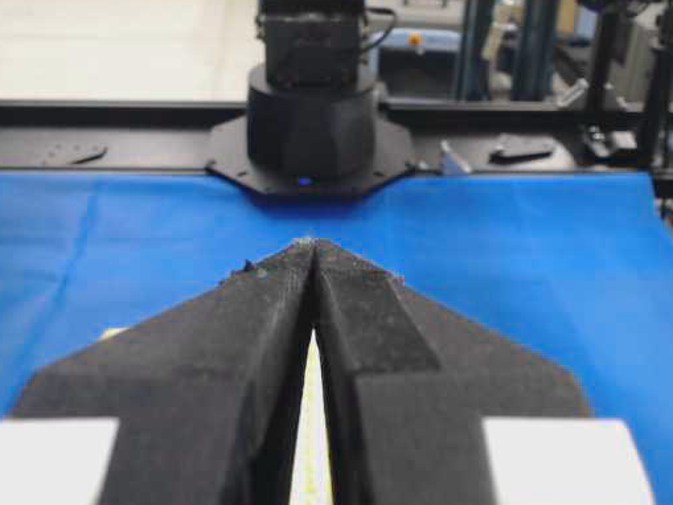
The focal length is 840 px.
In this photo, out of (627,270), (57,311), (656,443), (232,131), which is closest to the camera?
(656,443)

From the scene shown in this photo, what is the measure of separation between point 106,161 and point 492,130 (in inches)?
16.70

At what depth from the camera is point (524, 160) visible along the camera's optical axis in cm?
89.2

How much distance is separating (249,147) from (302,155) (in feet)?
0.232

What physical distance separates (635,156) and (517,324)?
800mm

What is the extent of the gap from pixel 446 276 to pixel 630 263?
15.5 cm

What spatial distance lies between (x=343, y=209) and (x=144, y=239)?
0.594 feet

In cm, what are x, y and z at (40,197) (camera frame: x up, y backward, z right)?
(5.2, -78.5, -28.0)

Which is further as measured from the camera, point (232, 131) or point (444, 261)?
point (232, 131)

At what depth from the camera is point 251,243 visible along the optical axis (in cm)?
72.1

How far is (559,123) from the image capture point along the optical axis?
95.5 centimetres

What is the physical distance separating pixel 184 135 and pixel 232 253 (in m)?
0.260

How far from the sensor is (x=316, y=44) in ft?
2.446

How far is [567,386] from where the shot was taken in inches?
2.63

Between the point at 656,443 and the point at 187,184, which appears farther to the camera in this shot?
the point at 187,184

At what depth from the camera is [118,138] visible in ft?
2.983

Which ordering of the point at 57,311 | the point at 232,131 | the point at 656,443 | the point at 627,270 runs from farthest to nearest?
the point at 232,131, the point at 627,270, the point at 57,311, the point at 656,443

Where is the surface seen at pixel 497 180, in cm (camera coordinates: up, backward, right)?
(7.0, -82.4, 15.7)

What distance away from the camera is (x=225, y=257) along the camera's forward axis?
27.62 inches

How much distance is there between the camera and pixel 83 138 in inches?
35.69

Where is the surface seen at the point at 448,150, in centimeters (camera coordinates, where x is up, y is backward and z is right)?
(10.7, -87.8, 11.7)

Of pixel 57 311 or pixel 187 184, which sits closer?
pixel 57 311

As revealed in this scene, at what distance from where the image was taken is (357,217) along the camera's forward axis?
0.760 meters
